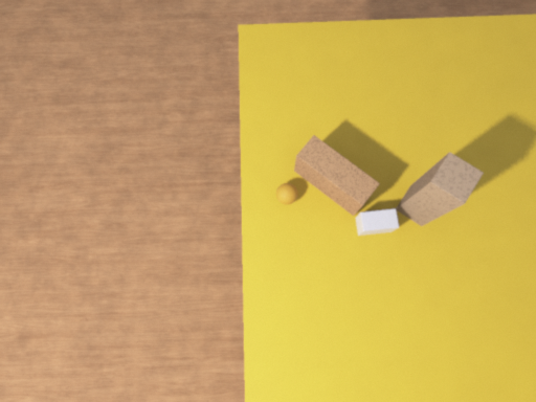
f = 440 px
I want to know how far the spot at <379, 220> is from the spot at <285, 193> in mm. 170 mm
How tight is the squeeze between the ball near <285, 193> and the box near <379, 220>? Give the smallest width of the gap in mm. 113 mm
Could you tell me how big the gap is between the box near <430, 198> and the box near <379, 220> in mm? 16 mm
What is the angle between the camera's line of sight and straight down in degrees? 13 deg
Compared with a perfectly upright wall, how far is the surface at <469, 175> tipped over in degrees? 90 deg
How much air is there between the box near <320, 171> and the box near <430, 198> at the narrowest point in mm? 54 mm
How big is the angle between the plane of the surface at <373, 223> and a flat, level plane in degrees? 1 deg
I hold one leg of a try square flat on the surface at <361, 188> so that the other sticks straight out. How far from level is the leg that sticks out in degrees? 90 deg
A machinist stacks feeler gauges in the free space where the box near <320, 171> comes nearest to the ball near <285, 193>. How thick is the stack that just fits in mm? 28 mm
